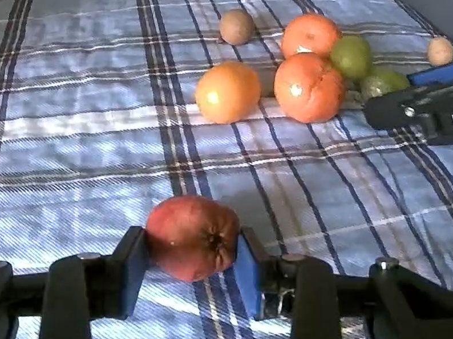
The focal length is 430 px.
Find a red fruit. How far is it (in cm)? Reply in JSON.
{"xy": [190, 232], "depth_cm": 13.8}
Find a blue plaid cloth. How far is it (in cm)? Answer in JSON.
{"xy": [7, 106], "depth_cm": 24.3}
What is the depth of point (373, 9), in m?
0.327
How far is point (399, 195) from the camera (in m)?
0.187
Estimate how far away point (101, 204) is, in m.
0.190
